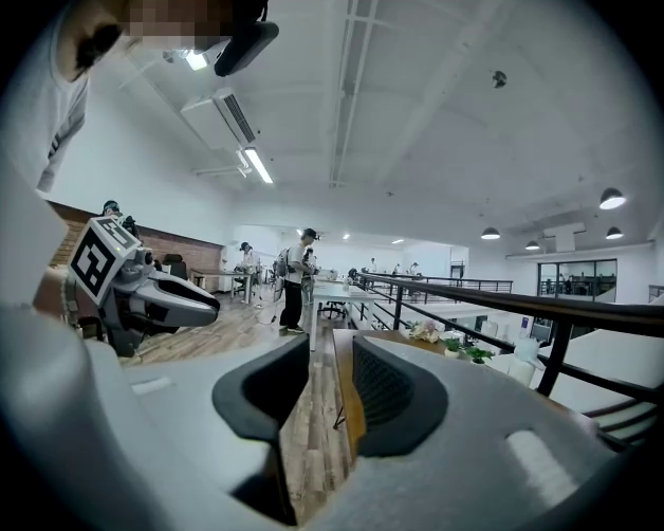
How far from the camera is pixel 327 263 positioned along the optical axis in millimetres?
4833

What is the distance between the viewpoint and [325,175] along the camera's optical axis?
11.902 feet

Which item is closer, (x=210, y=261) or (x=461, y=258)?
(x=210, y=261)

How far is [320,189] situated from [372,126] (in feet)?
7.125

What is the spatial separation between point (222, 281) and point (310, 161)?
4.023 m

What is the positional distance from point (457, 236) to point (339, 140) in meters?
4.219

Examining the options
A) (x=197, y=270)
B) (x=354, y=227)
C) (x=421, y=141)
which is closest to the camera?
(x=421, y=141)

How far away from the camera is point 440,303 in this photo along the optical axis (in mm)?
4305

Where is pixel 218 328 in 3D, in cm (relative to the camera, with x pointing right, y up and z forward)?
(-169.3, -95.4, 201.0)

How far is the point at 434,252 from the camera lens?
487.7 cm

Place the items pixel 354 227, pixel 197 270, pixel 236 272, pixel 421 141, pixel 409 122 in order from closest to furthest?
pixel 409 122 → pixel 421 141 → pixel 197 270 → pixel 236 272 → pixel 354 227

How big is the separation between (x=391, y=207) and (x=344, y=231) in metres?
1.454

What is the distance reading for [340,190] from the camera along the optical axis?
13.114 feet

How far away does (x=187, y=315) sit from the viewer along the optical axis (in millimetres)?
142

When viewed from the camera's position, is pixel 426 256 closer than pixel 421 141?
No

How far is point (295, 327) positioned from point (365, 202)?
134.93 inches

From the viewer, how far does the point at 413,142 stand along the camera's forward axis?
227.6 centimetres

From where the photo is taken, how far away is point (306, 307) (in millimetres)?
3439

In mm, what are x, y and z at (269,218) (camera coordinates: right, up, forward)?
(-1723, 1284, 4093)

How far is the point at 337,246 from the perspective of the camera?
484.0 cm

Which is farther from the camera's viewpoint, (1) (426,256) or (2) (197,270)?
(1) (426,256)

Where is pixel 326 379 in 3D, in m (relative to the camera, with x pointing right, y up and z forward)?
(-0.055, -1.117, 1.386)

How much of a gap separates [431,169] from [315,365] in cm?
430.4
